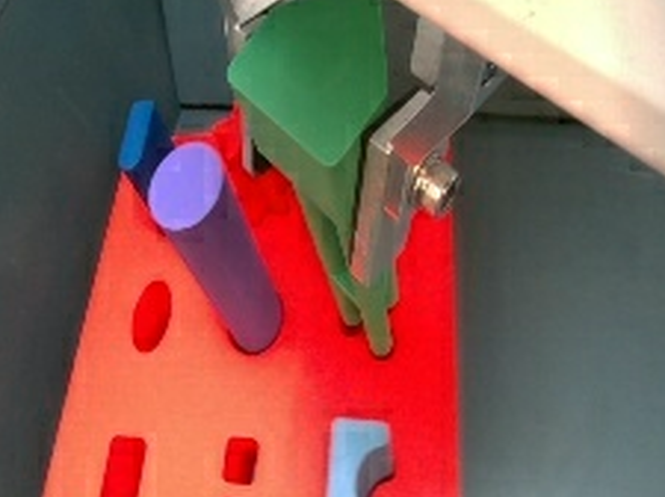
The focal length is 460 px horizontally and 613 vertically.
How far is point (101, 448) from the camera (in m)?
0.269
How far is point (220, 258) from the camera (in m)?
0.202
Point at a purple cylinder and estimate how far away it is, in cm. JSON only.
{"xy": [193, 199], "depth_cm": 18.6}
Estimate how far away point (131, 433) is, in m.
0.269
